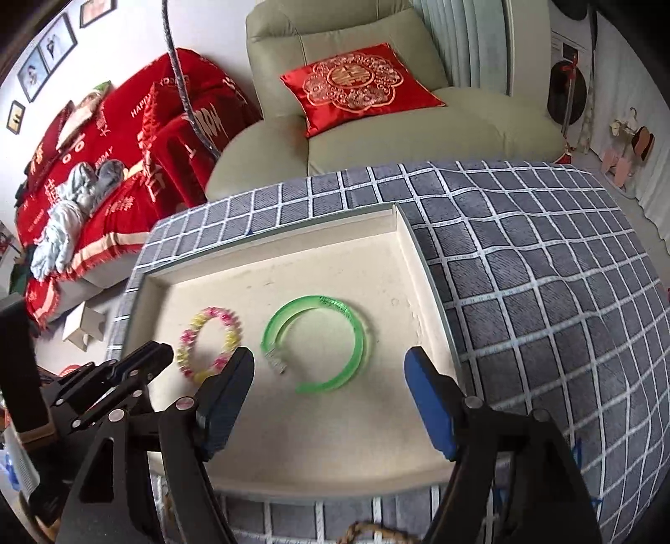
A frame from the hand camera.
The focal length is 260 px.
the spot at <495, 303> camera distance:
18 cm
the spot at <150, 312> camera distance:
25 cm
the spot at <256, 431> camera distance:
16 cm
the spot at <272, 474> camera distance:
14 cm
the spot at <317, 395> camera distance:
17 cm
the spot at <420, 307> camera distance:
19 cm
